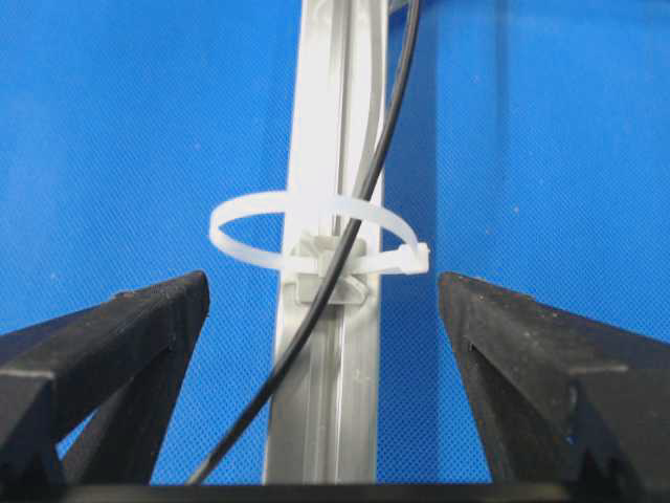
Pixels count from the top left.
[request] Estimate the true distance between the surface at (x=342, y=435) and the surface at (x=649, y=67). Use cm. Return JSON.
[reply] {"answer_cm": 19.2}
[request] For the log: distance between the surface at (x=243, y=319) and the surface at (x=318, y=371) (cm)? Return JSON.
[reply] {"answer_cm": 3.9}
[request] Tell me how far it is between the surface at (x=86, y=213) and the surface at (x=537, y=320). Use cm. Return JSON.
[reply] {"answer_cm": 16.3}
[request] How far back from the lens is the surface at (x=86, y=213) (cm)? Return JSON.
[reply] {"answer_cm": 22.4}
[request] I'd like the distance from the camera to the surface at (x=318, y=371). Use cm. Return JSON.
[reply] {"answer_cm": 18.7}
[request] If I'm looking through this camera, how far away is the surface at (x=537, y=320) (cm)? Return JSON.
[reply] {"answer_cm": 11.1}
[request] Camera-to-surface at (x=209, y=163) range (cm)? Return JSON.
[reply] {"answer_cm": 23.5}
